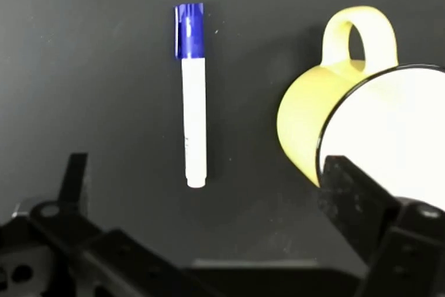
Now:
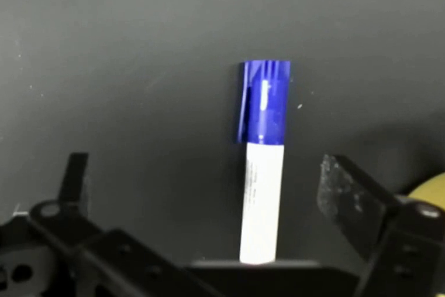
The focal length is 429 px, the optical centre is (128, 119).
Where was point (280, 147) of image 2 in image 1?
[203, 60]
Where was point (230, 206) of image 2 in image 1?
[177, 102]
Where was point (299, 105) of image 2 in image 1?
[216, 31]
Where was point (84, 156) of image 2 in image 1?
on the gripper
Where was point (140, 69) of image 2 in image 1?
[109, 18]
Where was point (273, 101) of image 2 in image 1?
[194, 31]
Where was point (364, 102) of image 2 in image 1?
[259, 24]
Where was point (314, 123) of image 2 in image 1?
[227, 42]
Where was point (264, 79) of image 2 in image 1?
[186, 17]
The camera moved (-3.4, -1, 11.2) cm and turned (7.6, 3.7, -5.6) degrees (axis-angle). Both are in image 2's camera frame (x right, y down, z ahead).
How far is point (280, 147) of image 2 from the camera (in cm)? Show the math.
Same point in image 1: (203, 60)
Lens distortion: small
Without the rotation = (203, 60) rotated by (-7.6, -3.7, 5.6) degrees = (177, 124)
Disparity in x = 177 - 280 = -103 px
Pixels from centre = 177 - 128 = 49 px
Depth = (focal length · move right - pixels from centre · move ahead) / disparity = (429 · (-3.4) - 49 · 11.2) / (-103) = (-1458.6 - 548.8) / (-103) = -2007.4 / (-103) = 19.5 cm
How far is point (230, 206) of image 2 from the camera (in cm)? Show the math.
Same point in image 1: (177, 102)
Lens distortion: small
Without the rotation = (177, 102) rotated by (-7.6, -3.7, 5.6) degrees = (148, 162)
Disparity in x = 148 - 230 = -82 px
Pixels from centre = 148 - 128 = 20 px
Depth = (focal length · move right - pixels from centre · move ahead) / disparity = (429 · (-3.4) - 20 · 11.2) / (-82) = (-1458.6 - 224) / (-82) = -1682.6 / (-82) = 20.5 cm
